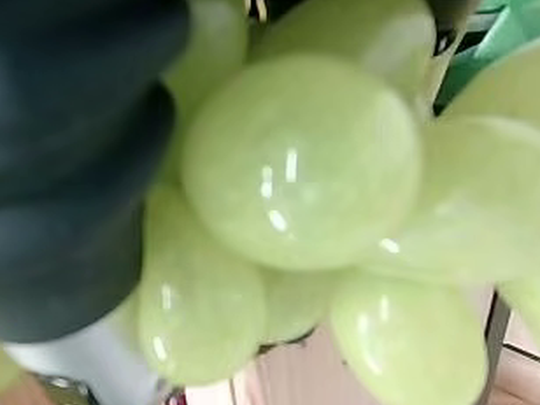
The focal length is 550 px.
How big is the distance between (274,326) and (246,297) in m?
0.013

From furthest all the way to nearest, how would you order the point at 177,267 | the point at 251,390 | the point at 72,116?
the point at 251,390, the point at 177,267, the point at 72,116

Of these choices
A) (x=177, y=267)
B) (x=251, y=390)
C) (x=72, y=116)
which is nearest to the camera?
(x=72, y=116)

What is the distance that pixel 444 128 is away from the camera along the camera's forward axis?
78mm

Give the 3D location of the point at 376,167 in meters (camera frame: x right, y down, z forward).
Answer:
(0.012, -0.004, 0.065)

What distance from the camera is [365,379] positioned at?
9.1 centimetres

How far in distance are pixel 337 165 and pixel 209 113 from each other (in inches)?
0.73

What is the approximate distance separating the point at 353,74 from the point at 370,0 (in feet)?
0.065

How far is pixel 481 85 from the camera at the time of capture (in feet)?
0.312

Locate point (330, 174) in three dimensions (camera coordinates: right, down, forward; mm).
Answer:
(7, -3, 65)

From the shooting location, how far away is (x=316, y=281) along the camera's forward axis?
0.087 m

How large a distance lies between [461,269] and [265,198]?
29 mm

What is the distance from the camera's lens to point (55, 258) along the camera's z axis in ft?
0.191

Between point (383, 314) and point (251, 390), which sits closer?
point (383, 314)

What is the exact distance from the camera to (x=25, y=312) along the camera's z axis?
2.48 inches

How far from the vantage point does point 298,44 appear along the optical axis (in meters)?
0.082

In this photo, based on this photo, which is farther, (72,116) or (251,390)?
(251,390)

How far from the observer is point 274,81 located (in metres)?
0.069

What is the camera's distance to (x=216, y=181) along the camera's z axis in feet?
0.229

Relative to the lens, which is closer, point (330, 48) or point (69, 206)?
point (69, 206)

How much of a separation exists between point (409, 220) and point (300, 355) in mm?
82

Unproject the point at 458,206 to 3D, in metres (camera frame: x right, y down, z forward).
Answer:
(0.023, 0.001, 0.073)
